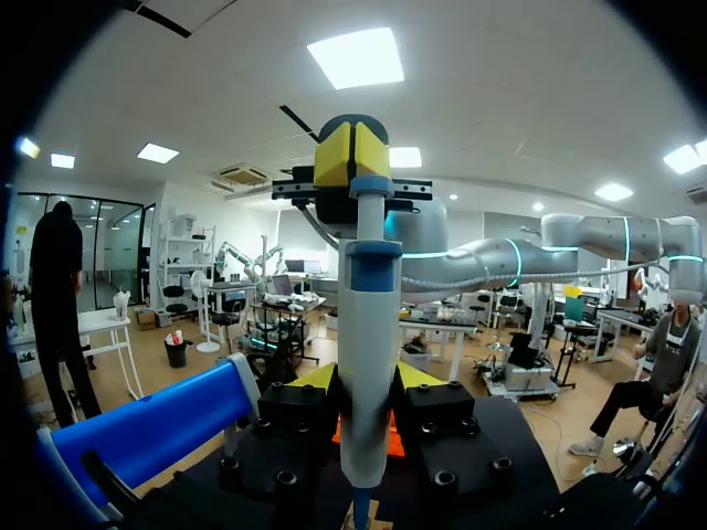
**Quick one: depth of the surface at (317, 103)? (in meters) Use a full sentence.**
The distance from the camera to the surface at (317, 103) is 1.72 m.

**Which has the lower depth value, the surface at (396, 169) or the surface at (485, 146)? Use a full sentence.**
Of the surface at (485, 146) and the surface at (396, 169), the one nearer the lens is the surface at (485, 146).

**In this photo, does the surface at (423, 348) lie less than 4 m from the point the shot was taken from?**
Yes.

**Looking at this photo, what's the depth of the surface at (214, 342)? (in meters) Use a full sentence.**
The image puts the surface at (214, 342) at a depth of 2.62 m.

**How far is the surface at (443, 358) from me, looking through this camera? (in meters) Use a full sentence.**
The surface at (443, 358) appears at a camera distance of 2.72 m.

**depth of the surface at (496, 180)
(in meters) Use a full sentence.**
Looking through the camera, the surface at (496, 180) is about 3.09 m away.

